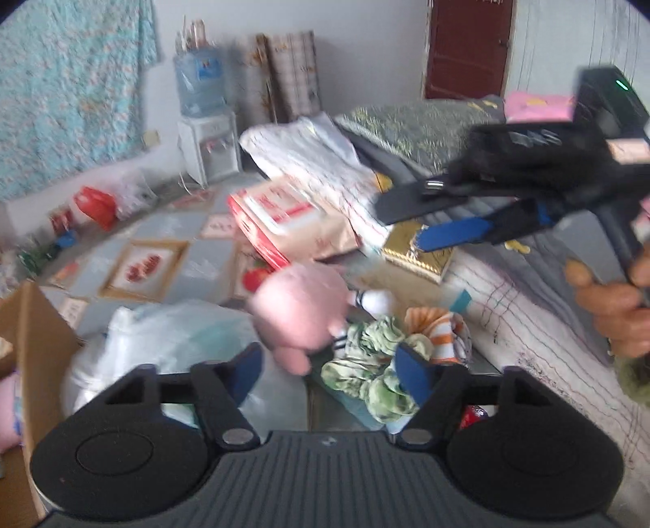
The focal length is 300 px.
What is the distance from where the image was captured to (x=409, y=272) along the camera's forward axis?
326mm

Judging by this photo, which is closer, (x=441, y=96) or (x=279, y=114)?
(x=279, y=114)

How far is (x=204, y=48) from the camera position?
3.434 feet

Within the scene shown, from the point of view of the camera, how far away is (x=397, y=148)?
0.541m

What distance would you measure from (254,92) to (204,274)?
1453 mm

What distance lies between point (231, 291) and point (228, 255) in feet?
0.232

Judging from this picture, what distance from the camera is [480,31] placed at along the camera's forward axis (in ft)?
5.300

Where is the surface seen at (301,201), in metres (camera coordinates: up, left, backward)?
(0.093, 0.042, -0.399)

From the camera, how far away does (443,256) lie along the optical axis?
30.6 cm

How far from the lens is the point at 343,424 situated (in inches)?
9.05

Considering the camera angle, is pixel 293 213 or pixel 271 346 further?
pixel 293 213

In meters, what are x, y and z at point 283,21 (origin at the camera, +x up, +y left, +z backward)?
(1.425, 0.278, -1.277)

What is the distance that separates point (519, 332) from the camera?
0.257 metres

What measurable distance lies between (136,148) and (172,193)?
1.105 ft

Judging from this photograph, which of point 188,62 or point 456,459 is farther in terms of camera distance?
point 188,62

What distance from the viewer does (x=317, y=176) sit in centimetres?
42.4

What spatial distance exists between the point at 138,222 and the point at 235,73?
1276mm

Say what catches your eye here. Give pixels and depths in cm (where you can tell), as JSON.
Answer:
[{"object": "pink plush toy", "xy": [301, 313], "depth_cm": 22.6}, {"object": "orange-striped cloth", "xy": [435, 325]}, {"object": "crumpled green-and-white cloth", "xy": [374, 366], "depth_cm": 20.3}, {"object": "open cardboard box", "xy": [37, 337]}]
